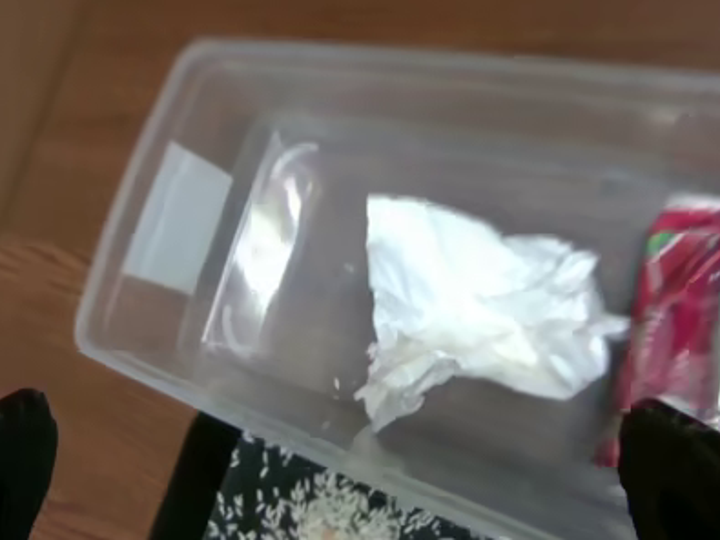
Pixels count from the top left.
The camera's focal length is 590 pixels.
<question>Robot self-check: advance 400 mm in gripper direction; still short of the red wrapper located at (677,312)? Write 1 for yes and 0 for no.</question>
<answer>0</answer>
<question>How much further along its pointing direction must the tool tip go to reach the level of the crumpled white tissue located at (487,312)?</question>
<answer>17.4 cm in the pointing direction.</answer>
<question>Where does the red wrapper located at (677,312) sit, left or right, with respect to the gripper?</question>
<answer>Easy: right.</answer>
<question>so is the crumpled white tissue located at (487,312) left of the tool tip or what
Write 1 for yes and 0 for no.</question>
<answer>0</answer>
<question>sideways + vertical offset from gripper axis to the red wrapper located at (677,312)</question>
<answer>In the gripper's frame, pointing the fingers straight at the red wrapper located at (677,312) calls for a shift of 15.9 cm to the right and 9.1 cm down.</answer>
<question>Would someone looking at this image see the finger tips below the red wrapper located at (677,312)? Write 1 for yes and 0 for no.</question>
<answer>1.</answer>
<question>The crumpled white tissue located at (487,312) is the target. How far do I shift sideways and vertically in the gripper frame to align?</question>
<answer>Move the gripper 7.4 cm to the right and 10.3 cm down.</answer>
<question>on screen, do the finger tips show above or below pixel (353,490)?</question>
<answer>In the image, the finger tips are above pixel (353,490).</answer>
